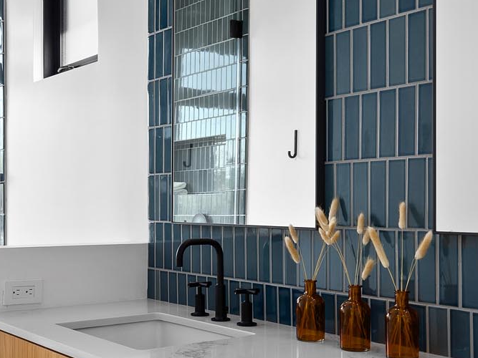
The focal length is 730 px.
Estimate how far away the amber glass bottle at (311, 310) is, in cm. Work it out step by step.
Edges: (310, 279), (309, 341)
Real span ≈ 13.9 cm
Apparent span = √((310 − 309)² + (341 − 279)²) = 62 px
Depth = focal length × real span ÷ apparent span = 730 × 13.9 ÷ 62 = 163.7 cm
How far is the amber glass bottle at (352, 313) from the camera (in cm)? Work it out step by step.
Edges: (354, 284), (354, 351)
Real span ≈ 14.0 cm
Apparent span = 351 − 284 = 67 px
Depth = focal length × real span ÷ apparent span = 730 × 14.0 ÷ 67 = 152.5 cm
